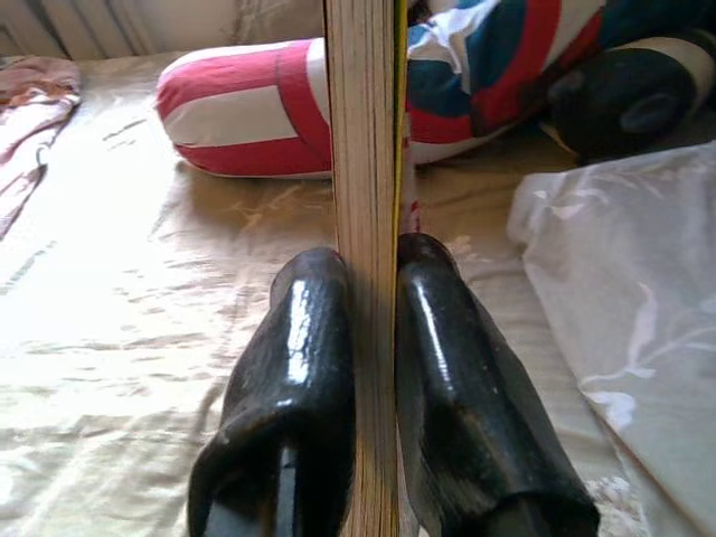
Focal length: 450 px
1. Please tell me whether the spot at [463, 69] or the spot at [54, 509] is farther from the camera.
the spot at [463, 69]
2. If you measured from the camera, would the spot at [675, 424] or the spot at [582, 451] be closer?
the spot at [675, 424]
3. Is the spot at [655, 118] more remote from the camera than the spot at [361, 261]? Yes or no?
yes
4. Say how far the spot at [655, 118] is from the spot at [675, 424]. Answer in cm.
42.3 cm
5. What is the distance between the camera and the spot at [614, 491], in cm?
36.8 cm
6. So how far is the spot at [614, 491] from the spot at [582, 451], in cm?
3.8 cm
